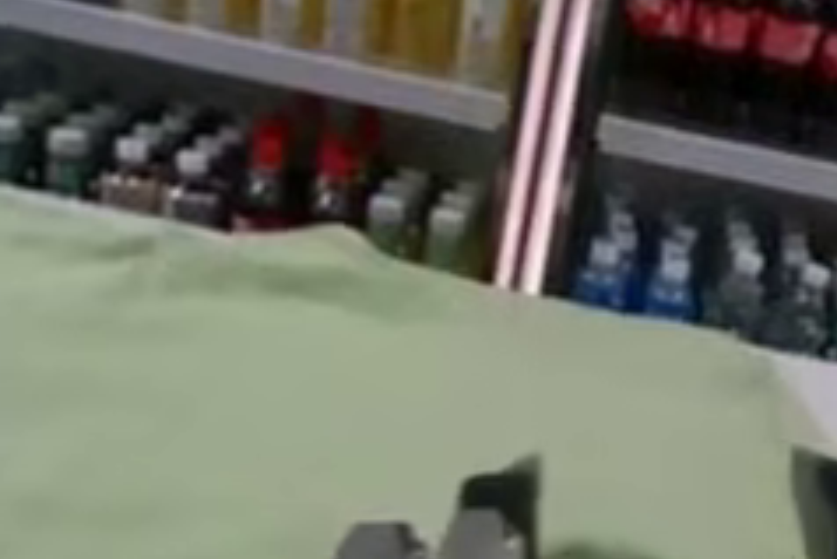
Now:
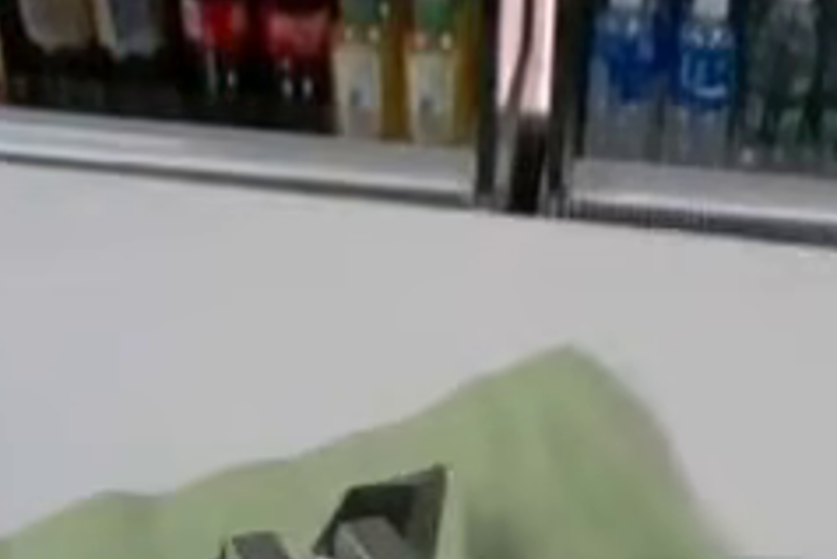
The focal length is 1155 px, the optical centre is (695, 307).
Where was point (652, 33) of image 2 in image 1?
[624, 286]
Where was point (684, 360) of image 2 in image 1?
[628, 377]
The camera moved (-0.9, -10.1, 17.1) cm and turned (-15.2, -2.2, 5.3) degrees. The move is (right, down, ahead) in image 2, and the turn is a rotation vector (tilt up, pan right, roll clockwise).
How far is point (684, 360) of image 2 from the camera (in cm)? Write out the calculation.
Match in image 1: (628, 377)
Lens distortion: small
With the camera's turn undone = (628, 377) rotated by (15.2, 2.2, -5.3) degrees = (664, 72)
Shift in y = 72 - 360 = -288 px
Pixels from centre = 72 - 307 = -235 px
Depth = (focal length * move down - pixels from centre * move ahead) / shift = (1155 * (-10.1) - (-235) * 17.1) / (-288) = (-11665.5 - (-4018.5)) / (-288) = -7647 / (-288) = 26.6 cm
